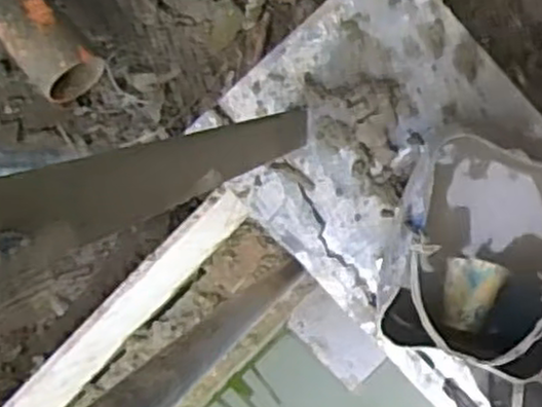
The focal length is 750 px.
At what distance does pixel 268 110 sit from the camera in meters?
1.084

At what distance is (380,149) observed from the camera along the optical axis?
1.068 m

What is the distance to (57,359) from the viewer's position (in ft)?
3.960

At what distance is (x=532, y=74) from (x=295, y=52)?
1.486 ft

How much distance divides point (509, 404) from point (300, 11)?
2.460ft

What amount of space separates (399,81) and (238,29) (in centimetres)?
42.3

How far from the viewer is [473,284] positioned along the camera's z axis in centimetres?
99.1

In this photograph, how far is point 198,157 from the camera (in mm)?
681

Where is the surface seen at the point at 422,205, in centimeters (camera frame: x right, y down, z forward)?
(18.3, 0.2, 89.4)

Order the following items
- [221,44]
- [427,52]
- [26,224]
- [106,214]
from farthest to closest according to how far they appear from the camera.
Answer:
[221,44], [427,52], [106,214], [26,224]

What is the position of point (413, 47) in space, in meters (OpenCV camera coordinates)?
(0.203, -0.222, 1.049)

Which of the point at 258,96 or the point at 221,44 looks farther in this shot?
the point at 221,44

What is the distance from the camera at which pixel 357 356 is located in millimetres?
1567

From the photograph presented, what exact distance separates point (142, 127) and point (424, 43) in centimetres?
65.2

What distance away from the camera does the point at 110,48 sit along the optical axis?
1495mm

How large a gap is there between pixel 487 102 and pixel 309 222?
311 millimetres

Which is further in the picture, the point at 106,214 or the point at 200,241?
the point at 200,241

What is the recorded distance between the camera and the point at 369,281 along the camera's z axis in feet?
3.632

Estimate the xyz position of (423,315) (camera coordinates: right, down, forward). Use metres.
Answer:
(0.182, 0.133, 0.886)

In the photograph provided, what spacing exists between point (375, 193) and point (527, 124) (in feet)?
0.787

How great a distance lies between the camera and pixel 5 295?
5.291 feet

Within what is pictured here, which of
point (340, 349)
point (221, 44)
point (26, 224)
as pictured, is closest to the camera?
point (26, 224)
